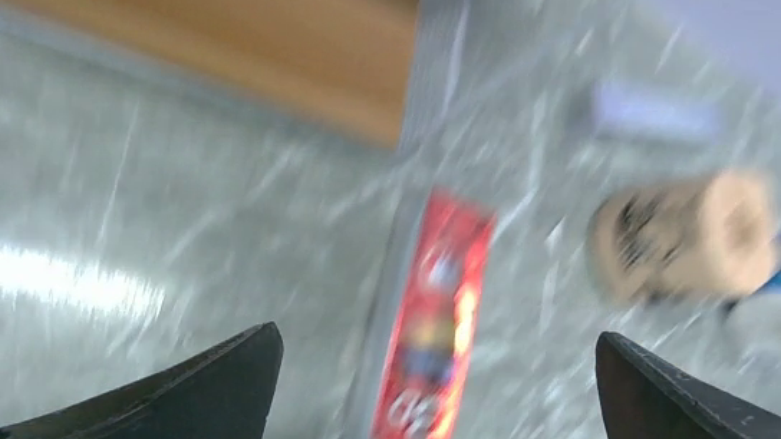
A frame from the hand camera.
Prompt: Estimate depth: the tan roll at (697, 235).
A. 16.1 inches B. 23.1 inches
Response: A

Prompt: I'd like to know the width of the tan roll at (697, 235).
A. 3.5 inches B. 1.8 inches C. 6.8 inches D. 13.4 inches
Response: A

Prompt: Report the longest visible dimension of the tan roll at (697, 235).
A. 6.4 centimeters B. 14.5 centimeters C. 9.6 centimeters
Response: B

